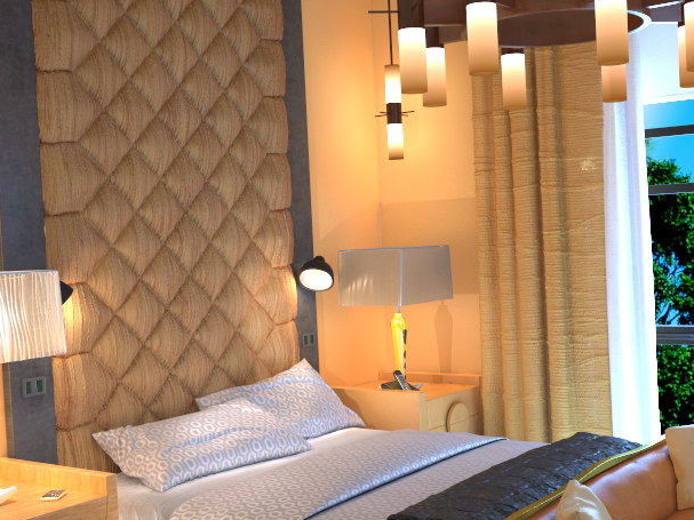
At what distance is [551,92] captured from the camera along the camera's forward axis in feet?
16.9

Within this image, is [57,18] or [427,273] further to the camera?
[427,273]

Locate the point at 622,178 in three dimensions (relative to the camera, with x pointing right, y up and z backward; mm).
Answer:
(1383, 408, -5036)

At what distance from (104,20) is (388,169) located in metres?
2.15

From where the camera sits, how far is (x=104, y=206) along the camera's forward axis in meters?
4.37

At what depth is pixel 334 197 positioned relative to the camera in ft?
18.9

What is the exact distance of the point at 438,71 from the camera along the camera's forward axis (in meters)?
3.56

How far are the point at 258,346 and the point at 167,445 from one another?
3.29 feet

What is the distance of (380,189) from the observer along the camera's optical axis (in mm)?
6095

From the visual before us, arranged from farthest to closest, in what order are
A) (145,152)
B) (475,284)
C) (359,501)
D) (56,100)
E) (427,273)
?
(475,284) > (427,273) > (145,152) > (56,100) > (359,501)

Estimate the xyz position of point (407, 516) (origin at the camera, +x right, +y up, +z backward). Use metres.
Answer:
(0.19, -0.81, -3.21)

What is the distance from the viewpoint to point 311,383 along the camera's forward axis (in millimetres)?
5081

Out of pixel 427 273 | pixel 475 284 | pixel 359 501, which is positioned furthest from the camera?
pixel 475 284

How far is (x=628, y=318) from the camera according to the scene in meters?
5.04

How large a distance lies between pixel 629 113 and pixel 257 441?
244 cm

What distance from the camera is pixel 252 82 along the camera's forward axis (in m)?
5.11

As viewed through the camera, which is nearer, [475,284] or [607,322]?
[607,322]

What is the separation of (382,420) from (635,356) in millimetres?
1340

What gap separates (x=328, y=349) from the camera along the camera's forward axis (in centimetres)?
569

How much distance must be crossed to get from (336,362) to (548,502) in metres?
2.60

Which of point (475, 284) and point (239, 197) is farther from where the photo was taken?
point (475, 284)

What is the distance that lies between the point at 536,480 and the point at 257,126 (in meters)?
2.44

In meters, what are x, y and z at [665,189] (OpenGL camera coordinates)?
(1.68, 0.37, -5.27)
